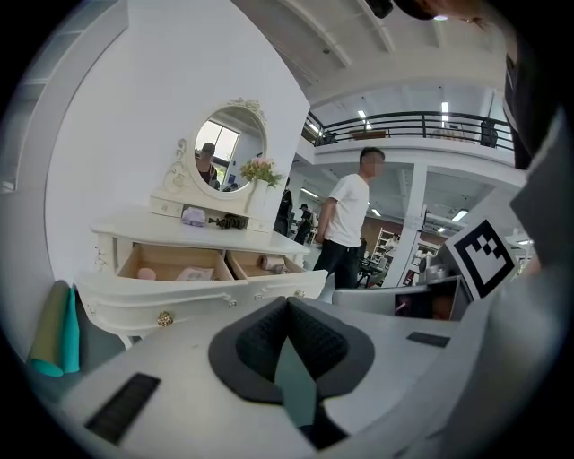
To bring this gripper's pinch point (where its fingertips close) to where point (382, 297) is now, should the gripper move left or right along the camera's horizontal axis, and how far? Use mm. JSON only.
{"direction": "right", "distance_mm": 78}

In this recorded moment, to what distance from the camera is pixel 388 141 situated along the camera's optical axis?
74.20 inches

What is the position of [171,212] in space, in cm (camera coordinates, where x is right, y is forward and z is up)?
(-54.6, 53.4, 6.5)

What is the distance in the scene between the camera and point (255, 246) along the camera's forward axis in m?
0.553

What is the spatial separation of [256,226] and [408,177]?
3239mm

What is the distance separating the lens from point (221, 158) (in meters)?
0.733

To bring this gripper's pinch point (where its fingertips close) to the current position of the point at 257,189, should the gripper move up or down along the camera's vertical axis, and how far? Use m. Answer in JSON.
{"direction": "up", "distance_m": 0.288}

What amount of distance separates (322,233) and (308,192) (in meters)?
4.212

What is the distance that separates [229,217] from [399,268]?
2.323 m

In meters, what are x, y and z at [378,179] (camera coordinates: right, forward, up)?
(2.524, 3.178, 1.283)

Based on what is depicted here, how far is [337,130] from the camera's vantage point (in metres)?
3.189

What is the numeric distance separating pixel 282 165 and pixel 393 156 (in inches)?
88.80

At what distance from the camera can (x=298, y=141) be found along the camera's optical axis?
107.8cm

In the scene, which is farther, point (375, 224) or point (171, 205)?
point (375, 224)

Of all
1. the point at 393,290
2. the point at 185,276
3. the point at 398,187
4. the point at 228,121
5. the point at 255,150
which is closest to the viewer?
the point at 393,290

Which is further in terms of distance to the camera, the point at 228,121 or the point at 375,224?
the point at 375,224

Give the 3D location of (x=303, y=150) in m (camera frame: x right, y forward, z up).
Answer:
(0.436, 3.048, 1.878)

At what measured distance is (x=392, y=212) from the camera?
4218 mm

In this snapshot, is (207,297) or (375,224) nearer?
(207,297)

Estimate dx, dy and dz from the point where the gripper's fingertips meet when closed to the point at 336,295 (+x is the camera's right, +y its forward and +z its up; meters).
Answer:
(0.049, 0.027, -0.024)

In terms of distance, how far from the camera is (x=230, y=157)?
76.6 centimetres

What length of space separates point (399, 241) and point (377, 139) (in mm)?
1964

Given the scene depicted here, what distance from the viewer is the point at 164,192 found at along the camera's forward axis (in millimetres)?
566

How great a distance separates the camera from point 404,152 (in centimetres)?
172.1

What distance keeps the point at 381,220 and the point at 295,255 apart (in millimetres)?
5302

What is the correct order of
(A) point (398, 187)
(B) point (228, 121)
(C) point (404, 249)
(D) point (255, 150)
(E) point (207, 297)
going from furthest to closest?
(A) point (398, 187), (C) point (404, 249), (D) point (255, 150), (B) point (228, 121), (E) point (207, 297)

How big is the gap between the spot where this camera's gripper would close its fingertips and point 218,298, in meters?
0.257
